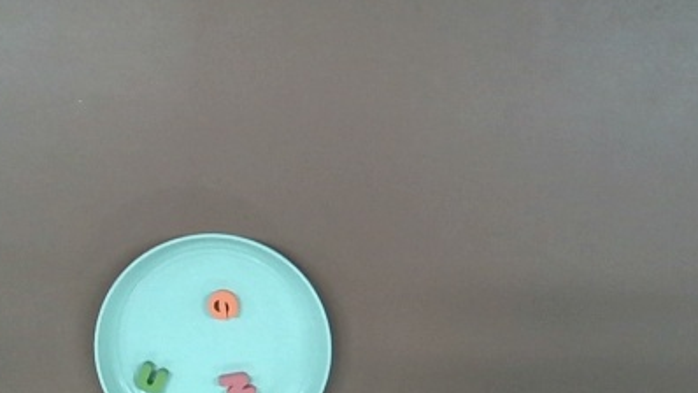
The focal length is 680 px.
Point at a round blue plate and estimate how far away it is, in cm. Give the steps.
Pixel: (155, 320)
Opposite edges: (95, 348), (330, 348)
Span in the image = 330 - 95 = 235 px
Physical span: about 19.8 cm
Distance from the camera = focal length * physical span / span in the image = 680 * 19.8 / 235 = 57.3 cm
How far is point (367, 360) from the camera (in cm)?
58.8
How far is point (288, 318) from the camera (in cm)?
57.7
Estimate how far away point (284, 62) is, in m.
0.56
